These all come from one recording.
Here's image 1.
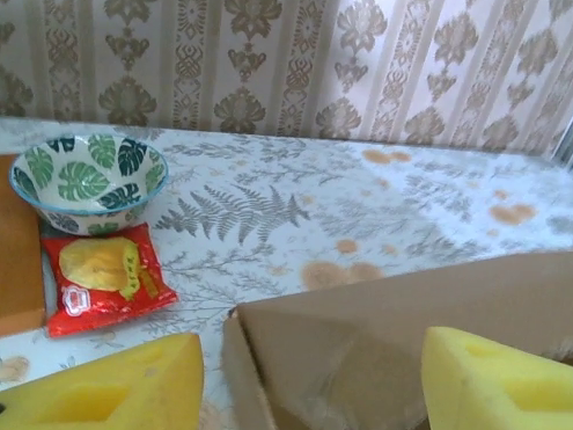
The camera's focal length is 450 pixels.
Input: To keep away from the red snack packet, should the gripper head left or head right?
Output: Right
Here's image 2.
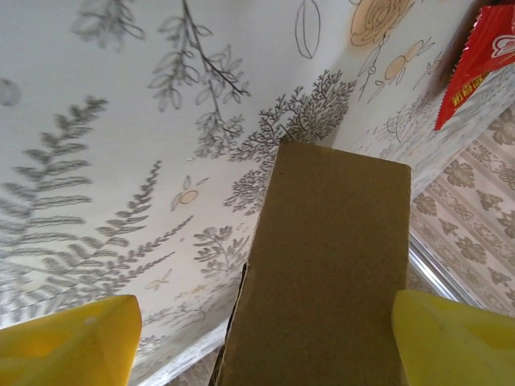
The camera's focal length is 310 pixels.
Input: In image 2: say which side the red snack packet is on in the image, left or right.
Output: Right
